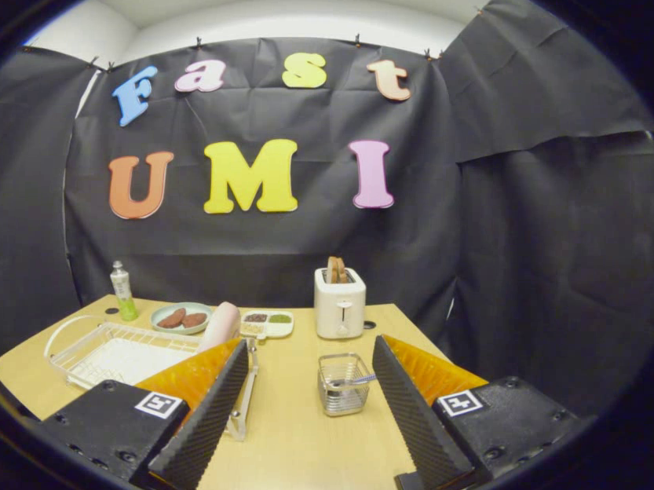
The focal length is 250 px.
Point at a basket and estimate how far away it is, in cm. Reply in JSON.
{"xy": [341, 367], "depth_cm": 39.8}
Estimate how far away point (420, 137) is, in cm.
92.4
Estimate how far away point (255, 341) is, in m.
0.609
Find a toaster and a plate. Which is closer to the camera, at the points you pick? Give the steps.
Toaster: at (341, 298), depth ≈ 59.9 cm
Plate: at (195, 308), depth ≈ 76.1 cm
Depths: 59.9 < 76.1
Closer: toaster
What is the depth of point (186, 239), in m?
0.869
